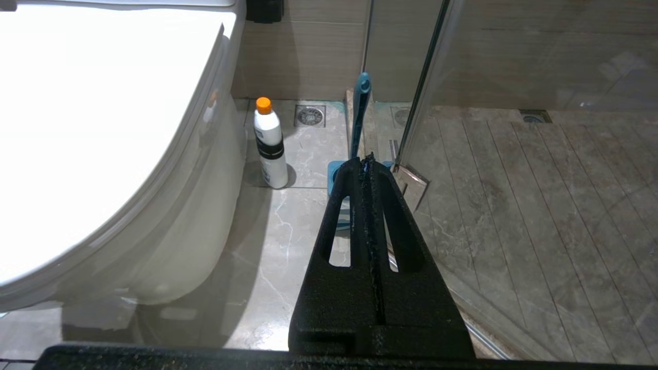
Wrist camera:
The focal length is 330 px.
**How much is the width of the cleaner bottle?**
6.0 cm

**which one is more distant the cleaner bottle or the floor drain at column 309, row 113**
the floor drain

